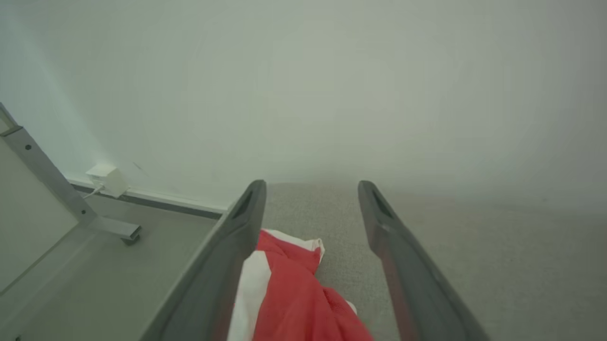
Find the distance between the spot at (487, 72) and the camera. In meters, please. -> About 0.34 m.
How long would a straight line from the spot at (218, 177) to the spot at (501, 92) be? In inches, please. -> About 24 in.
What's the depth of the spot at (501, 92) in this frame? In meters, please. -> About 0.35 m.
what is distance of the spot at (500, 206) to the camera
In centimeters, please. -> About 46 cm.
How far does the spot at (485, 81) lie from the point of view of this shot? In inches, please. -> About 14 in.
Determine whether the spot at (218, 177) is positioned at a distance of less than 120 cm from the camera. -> Yes.
